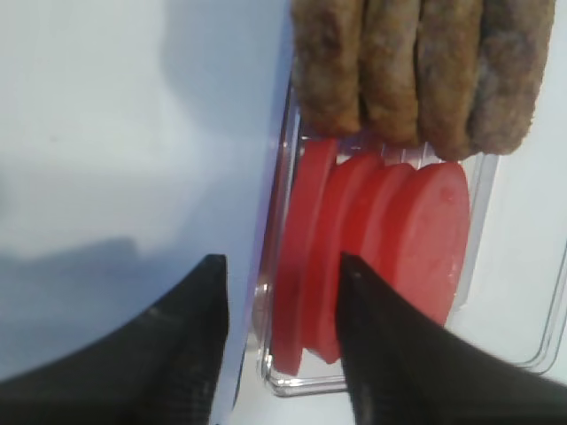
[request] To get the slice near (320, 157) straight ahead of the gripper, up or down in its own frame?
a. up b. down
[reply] a.
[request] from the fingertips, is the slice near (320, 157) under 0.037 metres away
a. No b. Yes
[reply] a.
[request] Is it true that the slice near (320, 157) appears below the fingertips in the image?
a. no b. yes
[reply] a.
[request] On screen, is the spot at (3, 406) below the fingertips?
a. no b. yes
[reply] b.
